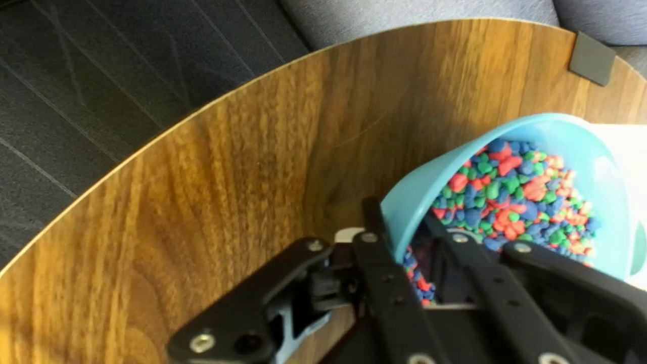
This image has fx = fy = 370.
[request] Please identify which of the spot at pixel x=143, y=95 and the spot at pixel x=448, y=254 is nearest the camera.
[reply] the spot at pixel x=448, y=254
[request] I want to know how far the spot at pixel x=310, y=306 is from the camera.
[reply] 4.8 inches
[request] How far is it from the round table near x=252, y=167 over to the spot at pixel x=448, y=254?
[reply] 3.9 inches
